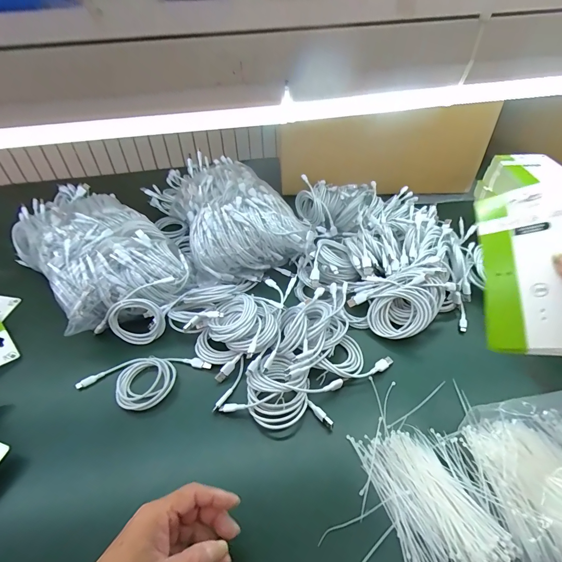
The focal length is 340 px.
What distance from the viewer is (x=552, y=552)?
0.337m

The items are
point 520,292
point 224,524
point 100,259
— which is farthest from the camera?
point 100,259

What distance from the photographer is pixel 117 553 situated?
11.06 inches

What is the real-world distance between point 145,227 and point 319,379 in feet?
1.345

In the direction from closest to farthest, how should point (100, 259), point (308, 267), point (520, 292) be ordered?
point (520, 292), point (100, 259), point (308, 267)

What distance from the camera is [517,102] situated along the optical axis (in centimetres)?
68.8

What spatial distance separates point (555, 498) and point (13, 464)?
63.5cm

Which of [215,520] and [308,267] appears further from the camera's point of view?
[308,267]

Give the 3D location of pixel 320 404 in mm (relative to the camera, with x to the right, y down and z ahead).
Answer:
(58, 180, 491)

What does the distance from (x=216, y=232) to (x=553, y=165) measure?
24.88 inches

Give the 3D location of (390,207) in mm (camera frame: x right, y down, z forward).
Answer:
(227, -152, 704)

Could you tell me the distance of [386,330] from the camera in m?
0.546

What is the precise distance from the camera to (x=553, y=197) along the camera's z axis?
362mm

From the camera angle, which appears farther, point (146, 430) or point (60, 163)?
point (60, 163)

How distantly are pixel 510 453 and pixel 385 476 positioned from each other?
0.147 m

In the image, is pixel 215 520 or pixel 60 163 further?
pixel 60 163

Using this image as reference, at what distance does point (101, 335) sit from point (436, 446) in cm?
54.3

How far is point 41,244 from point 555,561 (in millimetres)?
809

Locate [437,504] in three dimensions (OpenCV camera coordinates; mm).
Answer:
(171, 245, 372)

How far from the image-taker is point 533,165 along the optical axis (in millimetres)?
628

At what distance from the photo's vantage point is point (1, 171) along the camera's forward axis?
106.3 cm

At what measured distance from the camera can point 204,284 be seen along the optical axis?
607 millimetres

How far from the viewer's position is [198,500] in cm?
33.1
